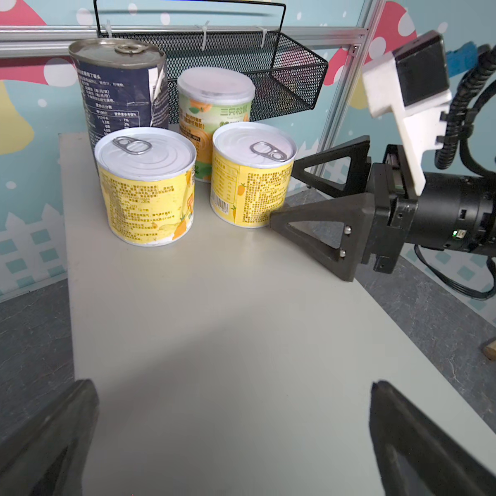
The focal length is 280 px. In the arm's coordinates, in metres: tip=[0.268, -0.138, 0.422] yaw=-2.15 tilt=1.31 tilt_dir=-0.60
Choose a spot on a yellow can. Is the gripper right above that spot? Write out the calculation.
Yellow can: at (255, 150)
Going straight down, the gripper lands at: (216, 454)
Offset right in the picture ≈ 0.024 m
Offset up in the picture ≈ 0.189 m
Picture right, in the arm's axes = (cos(yaw), sin(yaw)) = (cos(-2.15), sin(-2.15)) = (-0.547, -0.837)
Picture up, in the arm's axes = (-sin(yaw), cos(yaw)) = (0.837, -0.547)
Move = offset right · picture right + offset up · picture up = 0.024 · (-0.547, -0.837) + 0.189 · (0.837, -0.547) = (0.145, -0.123) m
Goal = tip + move = (0.268, -0.138) + (0.145, -0.123) = (0.413, -0.261) m
Distance to move = √(0.145² + (-0.123)²) = 0.190 m
Lined up (within 0.02 m)? 0.190 ≥ 0.02, so no
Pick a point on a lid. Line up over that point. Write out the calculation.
Lid: at (211, 85)
Going straight down, the gripper lands at: (216, 454)
Offset right in the picture ≈ -0.018 m
Offset up in the picture ≈ 0.244 m
Picture right, in the arm's axes = (cos(yaw), sin(yaw)) = (cos(-2.15), sin(-2.15)) = (-0.547, -0.837)
Picture up, in the arm's axes = (-sin(yaw), cos(yaw)) = (0.837, -0.547)
Move = offset right · picture right + offset up · picture up = -0.018 · (-0.547, -0.837) + 0.244 · (0.837, -0.547) = (0.214, -0.118) m
Goal = tip + move = (0.268, -0.138) + (0.214, -0.118) = (0.482, -0.256) m
Distance to move = √(0.214² + (-0.118)²) = 0.244 m
Lined up before the move (within 0.02 m)? 0.244 ≥ 0.02, so no
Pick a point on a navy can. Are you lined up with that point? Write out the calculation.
Navy can: at (120, 66)
Going straight down, the gripper lands at: (216, 454)
Offset right in the picture ≈ -0.086 m
Offset up in the picture ≈ 0.199 m
Picture right, in the arm's axes = (cos(yaw), sin(yaw)) = (cos(-2.15), sin(-2.15)) = (-0.547, -0.837)
Picture up, in the arm's axes = (-sin(yaw), cos(yaw)) = (0.837, -0.547)
Move = offset right · picture right + offset up · picture up = -0.086 · (-0.547, -0.837) + 0.199 · (0.837, -0.547) = (0.214, -0.037) m
Goal = tip + move = (0.268, -0.138) + (0.214, -0.037) = (0.482, -0.175) m
Distance to move = √(0.214² + (-0.037)²) = 0.217 m
Lined up (within 0.02 m)? 0.217 ≥ 0.02, so no
